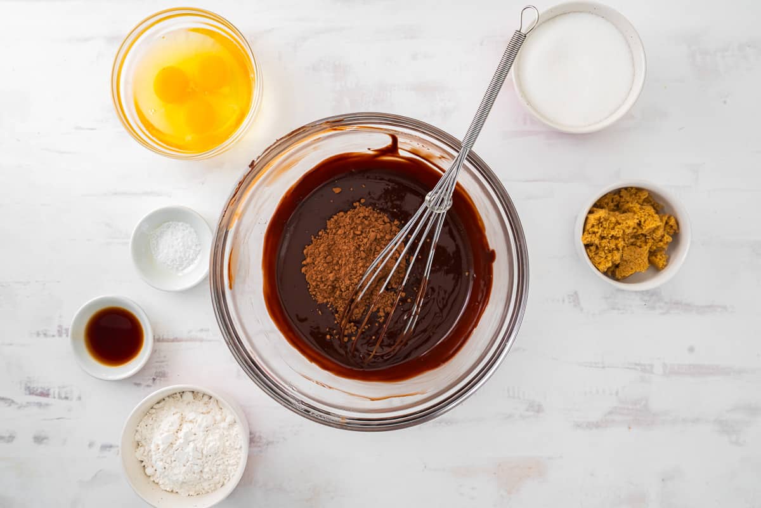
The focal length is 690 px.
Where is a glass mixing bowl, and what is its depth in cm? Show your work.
Pixel: (295, 366)
Endpoints: (236, 186), (487, 378)
Apparent span = sqrt((487 - 236)^2 + (378 - 186)^2) = 316 px
Actual span ≈ 24.1 cm
Distance from the camera = focal length * actual span / apparent span = 690 * 24.1 / 316 = 52.6 cm
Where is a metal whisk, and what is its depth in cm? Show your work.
Pixel: (427, 218)
Endpoints: (366, 362), (534, 8)
Apparent span = sqrt((534 - 366)^2 + (362 - 8)^2) = 392 px
Actual span ≈ 28.5 cm
Distance from the camera = focal length * actual span / apparent span = 690 * 28.5 / 392 = 50.2 cm
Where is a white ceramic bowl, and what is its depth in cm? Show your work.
Pixel: (671, 251)
Endpoints: (574, 233), (691, 239)
Apparent span = sqrt((691 - 574)^2 + (239 - 233)^2) = 117 px
Actual span ≈ 9.1 cm
Distance from the camera = focal length * actual span / apparent span = 690 * 9.1 / 117 = 53.7 cm
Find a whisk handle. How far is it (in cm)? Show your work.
Pixel: (499, 79)
Endpoints: (464, 150), (533, 5)
Apparent span = sqrt((533 - 464)^2 + (150 - 5)^2) = 161 px
Actual span ≈ 10.2 cm
Distance from the camera = focal length * actual span / apparent span = 690 * 10.2 / 161 = 43.7 cm
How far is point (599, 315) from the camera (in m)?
0.56
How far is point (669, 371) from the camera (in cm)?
56.4
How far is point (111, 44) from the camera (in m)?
0.56
